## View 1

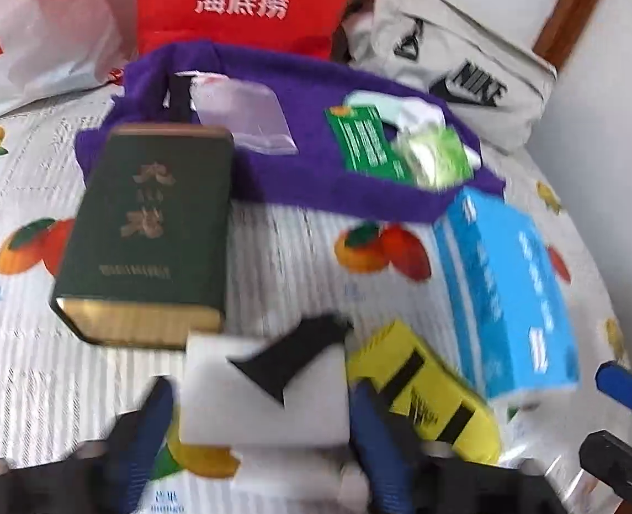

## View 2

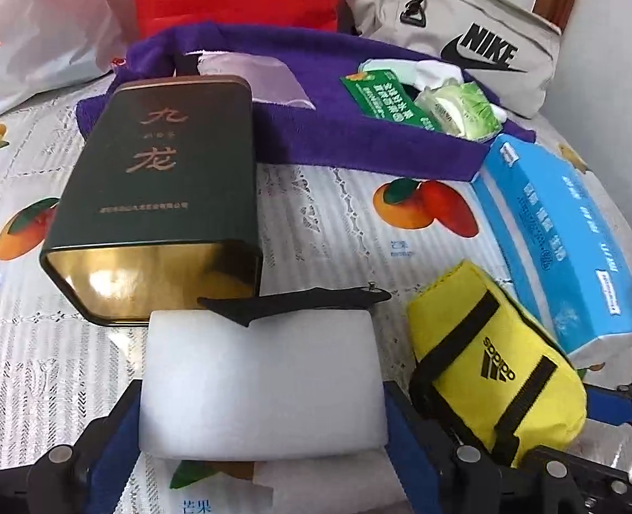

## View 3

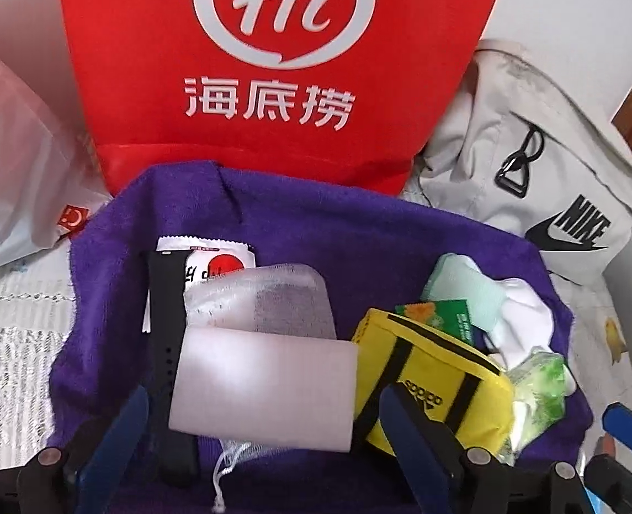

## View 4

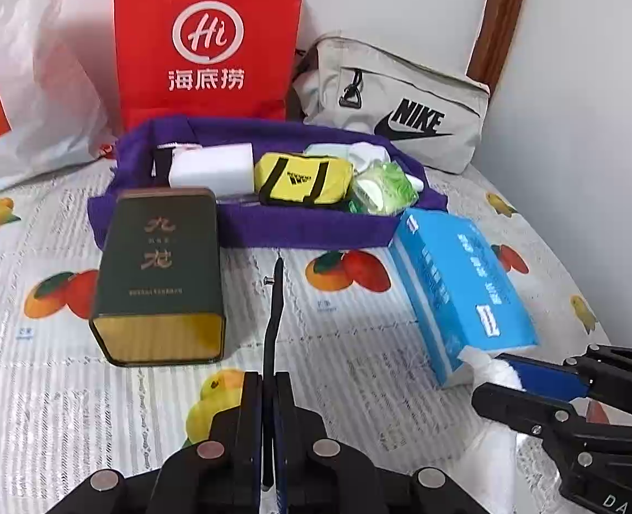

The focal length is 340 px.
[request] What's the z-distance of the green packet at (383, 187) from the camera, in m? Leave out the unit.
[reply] 0.361
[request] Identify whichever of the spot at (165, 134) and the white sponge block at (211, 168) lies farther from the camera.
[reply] spot at (165, 134)
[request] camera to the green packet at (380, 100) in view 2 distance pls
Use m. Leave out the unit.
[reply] 0.274
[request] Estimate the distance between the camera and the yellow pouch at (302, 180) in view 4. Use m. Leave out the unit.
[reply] 0.348
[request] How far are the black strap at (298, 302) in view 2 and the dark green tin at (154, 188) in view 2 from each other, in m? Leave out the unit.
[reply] 0.063
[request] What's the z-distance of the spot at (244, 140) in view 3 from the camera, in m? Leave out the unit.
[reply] 0.198
